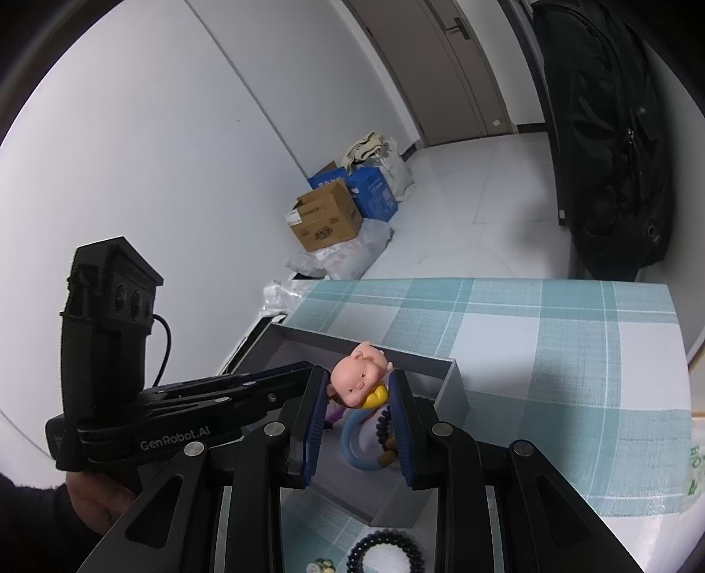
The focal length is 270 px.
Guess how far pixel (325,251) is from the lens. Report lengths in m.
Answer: ~1.149 meters
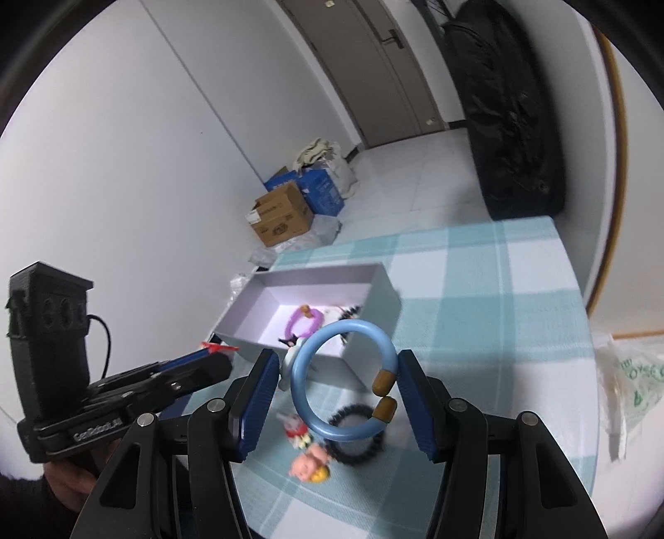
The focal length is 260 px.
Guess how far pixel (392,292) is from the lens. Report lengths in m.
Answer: ~0.235 meters
